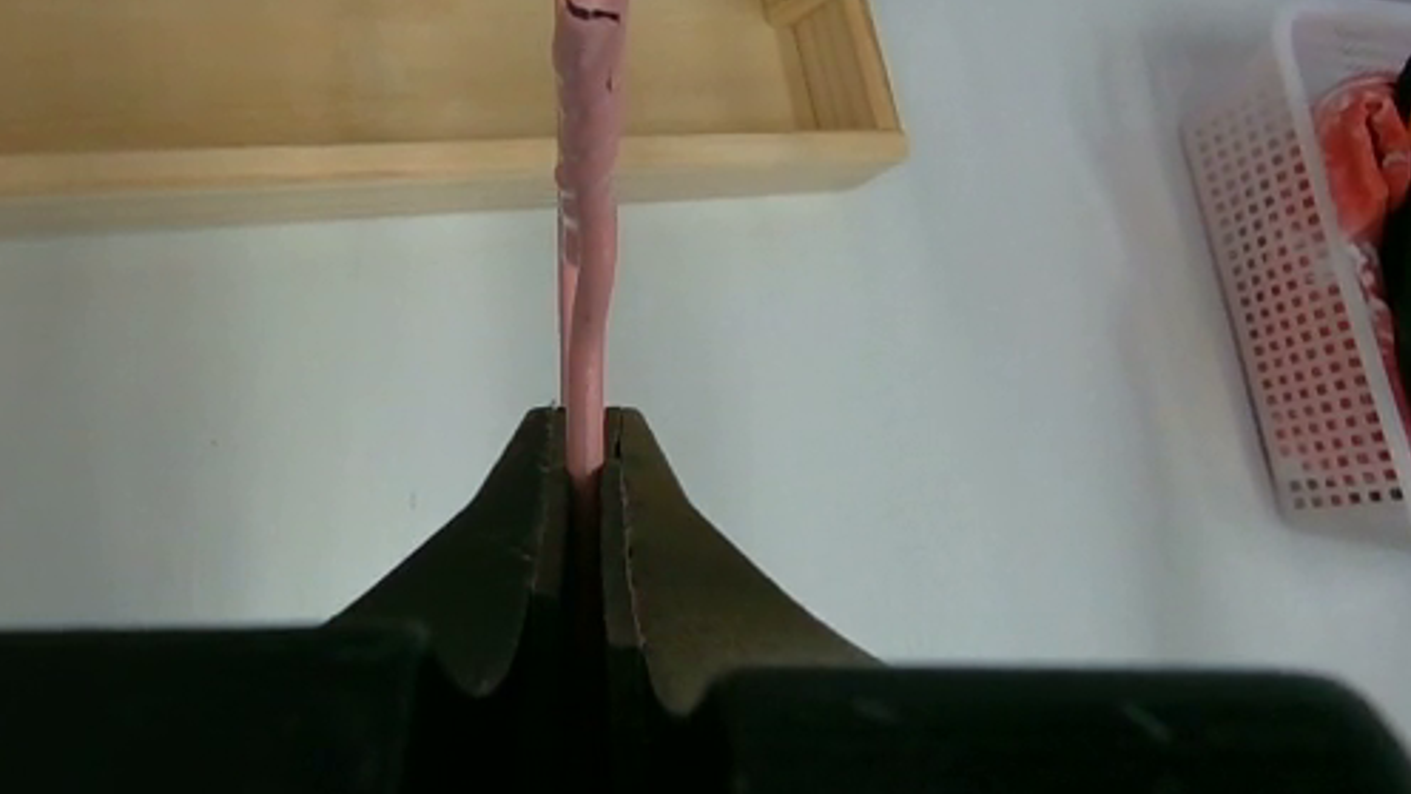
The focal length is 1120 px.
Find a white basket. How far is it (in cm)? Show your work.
Position in the image: (1332, 428)
Edge pixels: (1306, 2), (1339, 533)
Span in the image = √((1339 - 1306)² + (533 - 2)²) = 532 px
True span ≈ 31.2 cm
Depth = focal length × true span / span in the image = 1120 × 31.2 / 532 = 65.7 cm
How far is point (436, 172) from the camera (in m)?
0.470
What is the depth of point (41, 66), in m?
0.460
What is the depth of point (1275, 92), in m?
0.646
